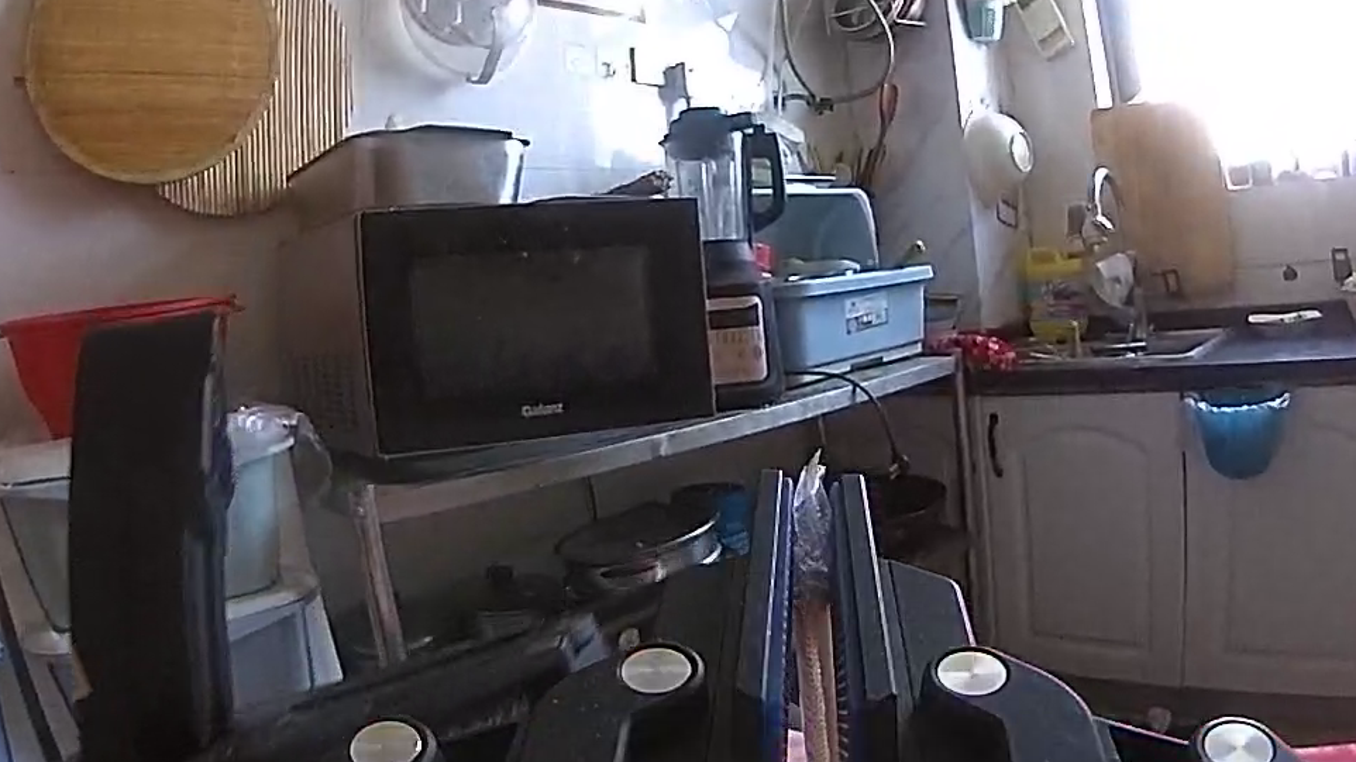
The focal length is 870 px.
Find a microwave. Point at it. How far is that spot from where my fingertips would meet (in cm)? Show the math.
Where the fingertips would meet: pixel (815, 527), depth ≈ 12.9 cm
Microwave: pixel (436, 331), depth ≈ 83.7 cm
Ahead = object depth − fingertip depth = 83.7 − 12.9 = 70.8 cm
Right of the fingertips ≈ -38.5 cm
Down from the fingertips ≈ 0.7 cm
Straight-line distance = √(ahead² + right² + down²) = √(70.8² + (-38.5)² + 0.7²) = 80.6 cm
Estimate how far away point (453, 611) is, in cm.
110.7
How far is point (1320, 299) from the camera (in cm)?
169.6
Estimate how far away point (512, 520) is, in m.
1.28
